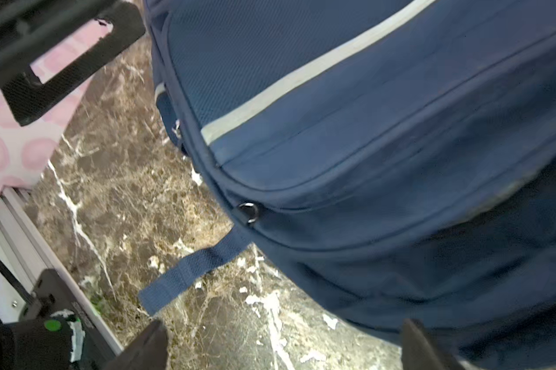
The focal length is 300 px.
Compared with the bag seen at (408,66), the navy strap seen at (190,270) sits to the left in the photo.
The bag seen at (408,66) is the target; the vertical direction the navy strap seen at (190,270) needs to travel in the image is up.
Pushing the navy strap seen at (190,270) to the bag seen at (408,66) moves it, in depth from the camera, closer
